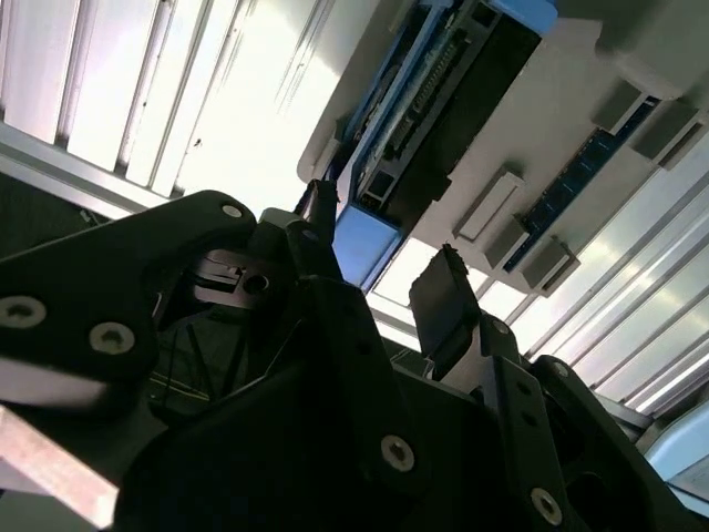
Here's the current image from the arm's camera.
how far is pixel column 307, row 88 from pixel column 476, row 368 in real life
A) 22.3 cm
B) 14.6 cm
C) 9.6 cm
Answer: A
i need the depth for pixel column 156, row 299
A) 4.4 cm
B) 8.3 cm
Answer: B
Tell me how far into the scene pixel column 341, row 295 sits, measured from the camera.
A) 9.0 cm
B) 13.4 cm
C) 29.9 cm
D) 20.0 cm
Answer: A
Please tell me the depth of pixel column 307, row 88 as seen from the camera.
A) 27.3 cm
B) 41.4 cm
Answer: A
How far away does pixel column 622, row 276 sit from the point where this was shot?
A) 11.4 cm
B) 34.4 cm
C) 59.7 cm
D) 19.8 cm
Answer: B
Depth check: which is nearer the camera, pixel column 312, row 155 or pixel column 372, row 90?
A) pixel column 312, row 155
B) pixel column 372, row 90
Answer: B
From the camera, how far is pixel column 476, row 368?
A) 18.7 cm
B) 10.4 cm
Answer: B
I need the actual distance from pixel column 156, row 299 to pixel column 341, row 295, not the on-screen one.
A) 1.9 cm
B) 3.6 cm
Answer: B
